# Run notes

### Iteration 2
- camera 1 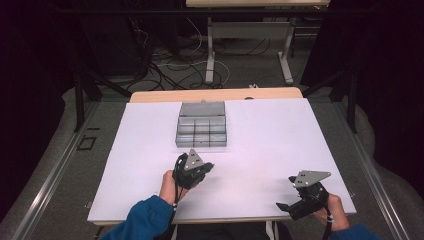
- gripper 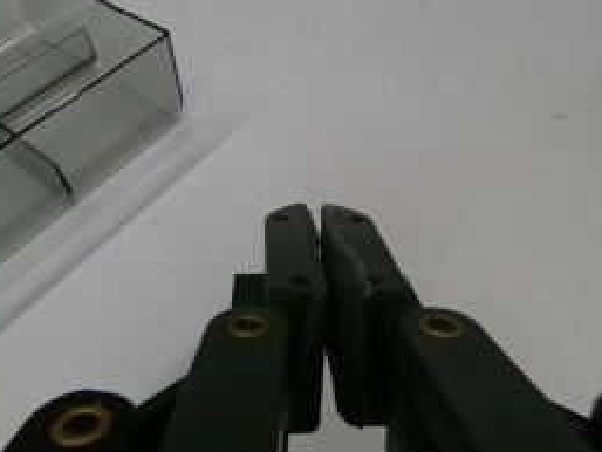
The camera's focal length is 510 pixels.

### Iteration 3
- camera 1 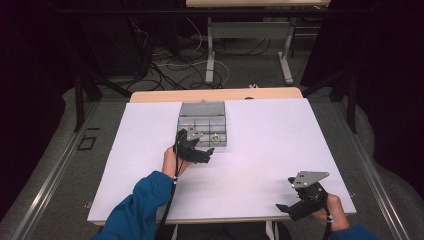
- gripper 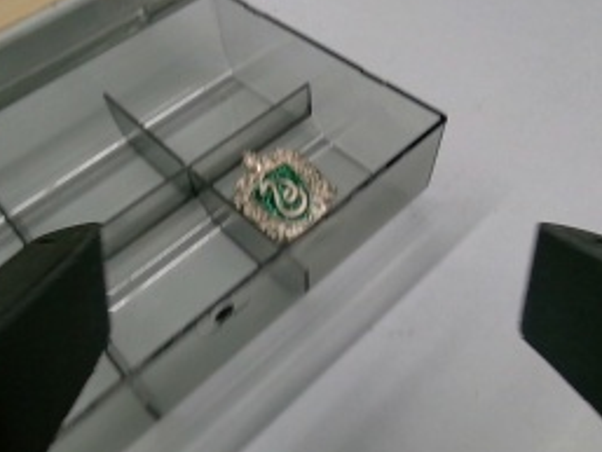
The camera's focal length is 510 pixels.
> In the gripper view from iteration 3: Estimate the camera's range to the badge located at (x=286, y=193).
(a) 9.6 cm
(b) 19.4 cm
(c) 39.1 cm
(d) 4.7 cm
b
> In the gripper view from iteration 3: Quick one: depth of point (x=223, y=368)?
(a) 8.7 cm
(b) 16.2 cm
b
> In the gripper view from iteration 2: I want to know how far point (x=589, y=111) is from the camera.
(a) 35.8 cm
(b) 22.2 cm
b
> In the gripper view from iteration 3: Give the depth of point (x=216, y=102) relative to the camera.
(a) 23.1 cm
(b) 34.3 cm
a
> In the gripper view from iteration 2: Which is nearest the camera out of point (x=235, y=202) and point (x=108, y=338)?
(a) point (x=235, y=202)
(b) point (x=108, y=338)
b
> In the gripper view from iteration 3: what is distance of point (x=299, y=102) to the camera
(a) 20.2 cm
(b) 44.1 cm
a
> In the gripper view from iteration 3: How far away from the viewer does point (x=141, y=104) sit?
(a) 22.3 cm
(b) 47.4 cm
a
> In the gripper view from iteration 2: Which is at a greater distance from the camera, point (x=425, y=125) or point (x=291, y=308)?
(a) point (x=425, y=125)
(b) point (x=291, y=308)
a
